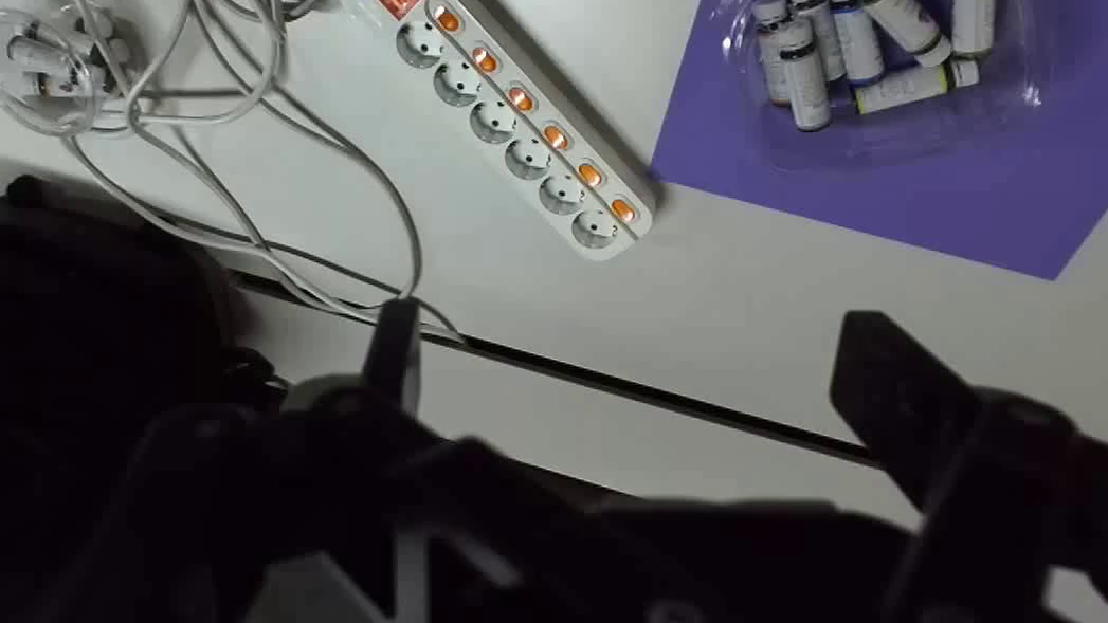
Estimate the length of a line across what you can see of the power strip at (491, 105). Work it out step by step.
Real size ≈ 8.5 cm
Edges: (460, 134), (537, 63)
Apparent size = √((537 − 460)² + (134 − 63)²) = 105 px
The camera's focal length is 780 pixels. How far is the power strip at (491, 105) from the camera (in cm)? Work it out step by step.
Depth = focal length × real size ÷ apparent size = 780 × 8.5 ÷ 105 = 63.1 cm
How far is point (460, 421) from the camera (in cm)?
89.3
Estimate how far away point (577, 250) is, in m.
0.72
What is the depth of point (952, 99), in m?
0.56
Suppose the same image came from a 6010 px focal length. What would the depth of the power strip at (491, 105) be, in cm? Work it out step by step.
Depth = focal length × real size ÷ apparent size = 6010 × 8.5 ÷ 105 = 486.5 cm
